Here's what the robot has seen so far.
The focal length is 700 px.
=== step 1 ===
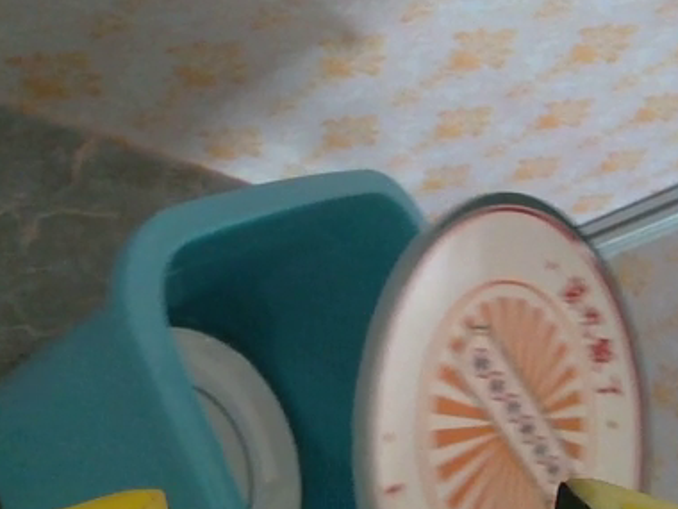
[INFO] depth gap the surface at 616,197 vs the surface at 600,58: 26.4 centimetres.
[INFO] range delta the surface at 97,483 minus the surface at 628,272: -54.9 centimetres.
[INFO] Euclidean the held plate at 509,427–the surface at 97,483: 16.7 centimetres.
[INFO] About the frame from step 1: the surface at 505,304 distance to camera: 28.1 centimetres.
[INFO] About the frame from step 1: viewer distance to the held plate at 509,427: 27.9 centimetres.
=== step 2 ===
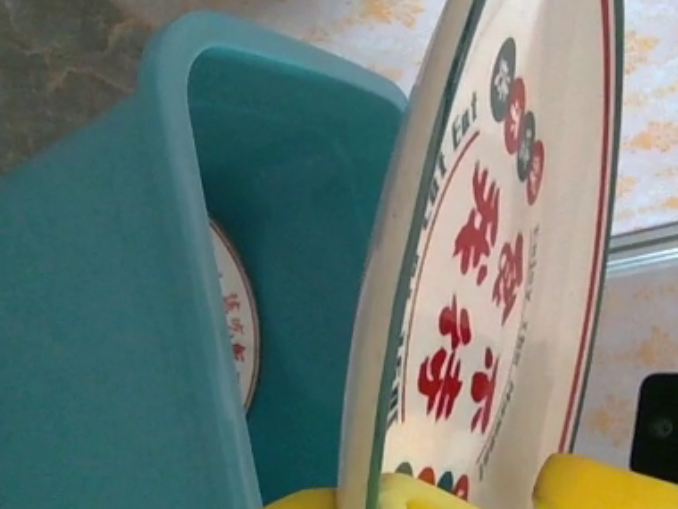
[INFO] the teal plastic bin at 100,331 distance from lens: 28.9 centimetres.
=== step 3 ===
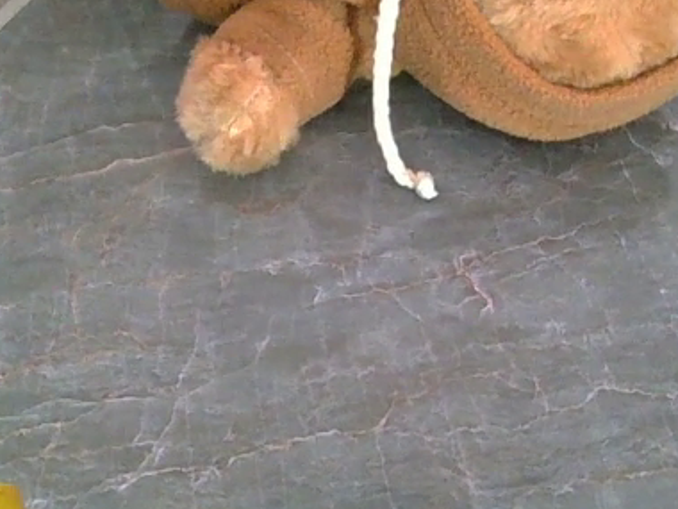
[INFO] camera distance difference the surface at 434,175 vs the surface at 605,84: 3.3 centimetres.
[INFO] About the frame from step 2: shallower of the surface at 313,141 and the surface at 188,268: The surface at 188,268.
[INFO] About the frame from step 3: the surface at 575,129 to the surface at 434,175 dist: 4.7 centimetres.
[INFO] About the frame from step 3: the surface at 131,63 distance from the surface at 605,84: 18.6 centimetres.
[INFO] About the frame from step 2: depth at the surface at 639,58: 55.1 centimetres.
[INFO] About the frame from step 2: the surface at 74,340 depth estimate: 30.0 centimetres.
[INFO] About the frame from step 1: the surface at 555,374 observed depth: 30.1 centimetres.
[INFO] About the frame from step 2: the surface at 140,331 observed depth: 27.3 centimetres.
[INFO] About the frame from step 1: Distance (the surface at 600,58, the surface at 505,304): 32.9 centimetres.
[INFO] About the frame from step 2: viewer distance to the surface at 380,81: 39.8 centimetres.
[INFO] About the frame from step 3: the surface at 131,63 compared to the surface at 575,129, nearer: The surface at 575,129.
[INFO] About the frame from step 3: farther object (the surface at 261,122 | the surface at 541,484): The surface at 261,122.
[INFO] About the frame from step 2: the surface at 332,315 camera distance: 46.3 centimetres.
